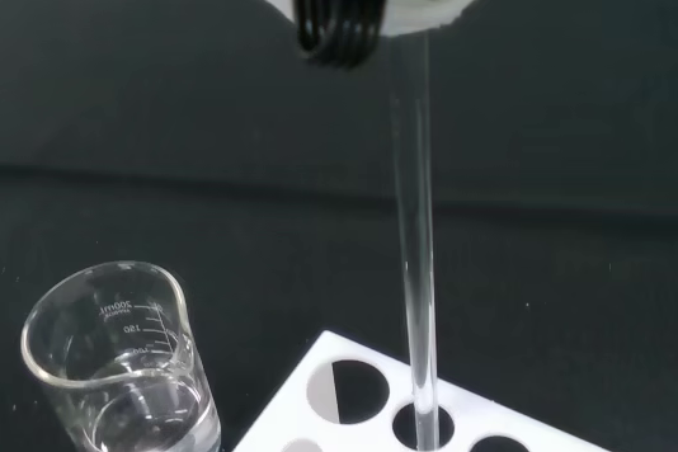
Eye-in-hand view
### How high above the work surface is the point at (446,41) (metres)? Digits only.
0.000

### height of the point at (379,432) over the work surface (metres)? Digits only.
0.088

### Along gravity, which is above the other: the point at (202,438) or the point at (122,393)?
point at (122,393)

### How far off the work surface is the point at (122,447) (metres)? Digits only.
0.044

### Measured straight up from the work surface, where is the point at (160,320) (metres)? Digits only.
0.063

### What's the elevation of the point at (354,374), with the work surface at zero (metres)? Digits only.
0.080

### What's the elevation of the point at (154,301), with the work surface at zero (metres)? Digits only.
0.076

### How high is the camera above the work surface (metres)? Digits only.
0.330

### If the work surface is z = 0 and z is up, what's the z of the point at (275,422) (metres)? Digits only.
0.088

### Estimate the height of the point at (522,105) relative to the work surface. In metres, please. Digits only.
0.000

